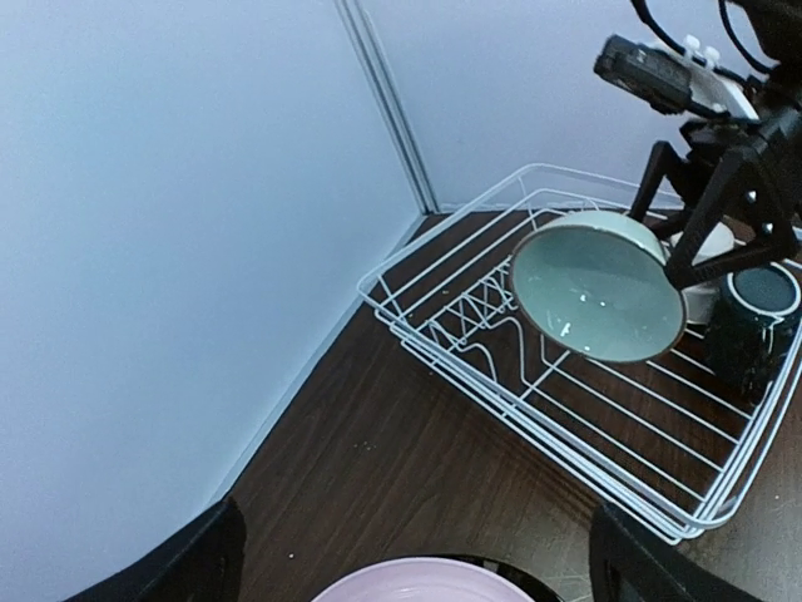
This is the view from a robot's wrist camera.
With 0.4 metres more along my pointing direction, would I still be short of the dish rack seen at (653, 433)? Answer yes or no.
no
how far forward must the claw go to be level with the bowl seen at (592, 285)
A rough figure will do.
0.20 metres
gripper has to go right for the dish rack seen at (653, 433)? Answer yes or no.
yes
